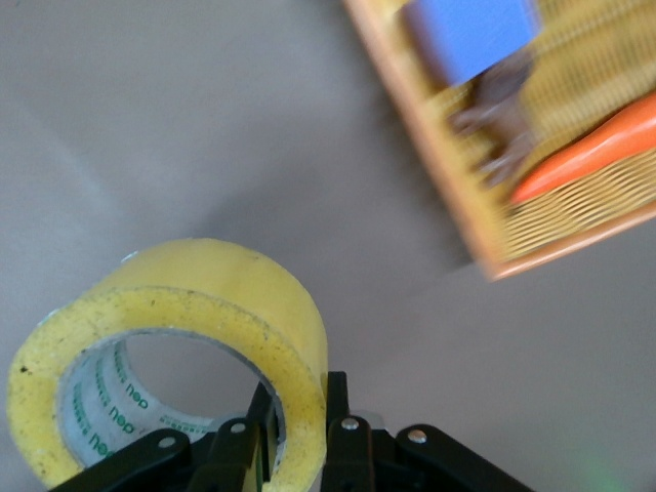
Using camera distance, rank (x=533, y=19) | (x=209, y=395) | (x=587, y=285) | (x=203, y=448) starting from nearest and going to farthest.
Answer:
(x=203, y=448), (x=533, y=19), (x=587, y=285), (x=209, y=395)

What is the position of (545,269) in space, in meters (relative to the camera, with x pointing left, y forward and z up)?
(-0.215, 0.393, -0.021)

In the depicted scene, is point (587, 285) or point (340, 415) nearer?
point (340, 415)

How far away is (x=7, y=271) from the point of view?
403mm

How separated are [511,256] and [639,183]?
0.382 feet

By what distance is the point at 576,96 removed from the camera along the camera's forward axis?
1.092 ft

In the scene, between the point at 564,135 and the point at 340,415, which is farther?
the point at 564,135

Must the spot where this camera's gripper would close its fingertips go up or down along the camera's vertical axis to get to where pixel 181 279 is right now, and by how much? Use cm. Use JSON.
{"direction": "up", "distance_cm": 5.0}

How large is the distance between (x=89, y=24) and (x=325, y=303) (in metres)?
0.320

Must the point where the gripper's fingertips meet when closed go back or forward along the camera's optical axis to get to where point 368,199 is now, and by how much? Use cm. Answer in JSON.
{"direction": "forward", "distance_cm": 20.5}

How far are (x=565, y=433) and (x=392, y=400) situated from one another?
0.217m

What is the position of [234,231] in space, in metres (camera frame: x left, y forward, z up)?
(0.093, 0.383, 0.016)

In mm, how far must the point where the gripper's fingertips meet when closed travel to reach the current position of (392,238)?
240

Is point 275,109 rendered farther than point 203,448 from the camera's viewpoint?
Yes

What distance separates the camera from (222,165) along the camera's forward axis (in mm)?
360

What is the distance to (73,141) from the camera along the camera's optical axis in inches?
13.94

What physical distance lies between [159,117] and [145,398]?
0.258 meters

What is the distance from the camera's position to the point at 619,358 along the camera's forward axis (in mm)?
431

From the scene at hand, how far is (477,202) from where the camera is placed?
0.316 m

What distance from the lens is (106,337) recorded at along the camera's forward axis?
11.8cm

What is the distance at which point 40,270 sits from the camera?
40.3 cm

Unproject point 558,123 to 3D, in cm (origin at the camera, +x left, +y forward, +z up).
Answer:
(-19.7, 34.1, 10.8)

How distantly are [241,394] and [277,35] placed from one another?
0.374m

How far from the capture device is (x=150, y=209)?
37.6 cm

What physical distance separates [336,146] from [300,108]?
0.044 m

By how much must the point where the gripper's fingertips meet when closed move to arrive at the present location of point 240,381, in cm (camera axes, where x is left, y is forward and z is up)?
(9.2, 28.8, -9.4)

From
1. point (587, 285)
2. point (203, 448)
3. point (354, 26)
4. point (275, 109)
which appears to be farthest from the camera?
point (587, 285)
